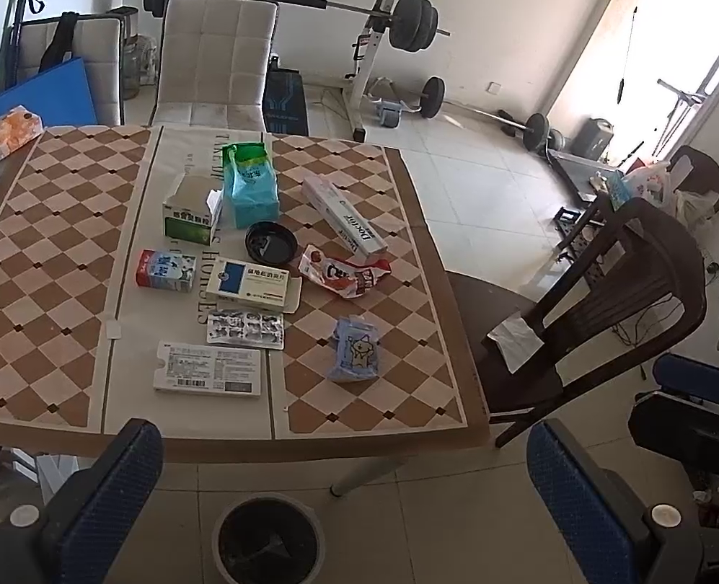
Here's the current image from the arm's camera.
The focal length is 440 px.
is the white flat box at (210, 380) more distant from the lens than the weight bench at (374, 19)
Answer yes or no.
no
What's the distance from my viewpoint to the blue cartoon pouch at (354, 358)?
about 0.611 m
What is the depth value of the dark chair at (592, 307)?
about 1.082 m
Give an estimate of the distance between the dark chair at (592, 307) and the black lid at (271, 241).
about 0.854 m
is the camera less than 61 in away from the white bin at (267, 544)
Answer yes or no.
yes
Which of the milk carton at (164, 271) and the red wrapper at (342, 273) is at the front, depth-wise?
the milk carton
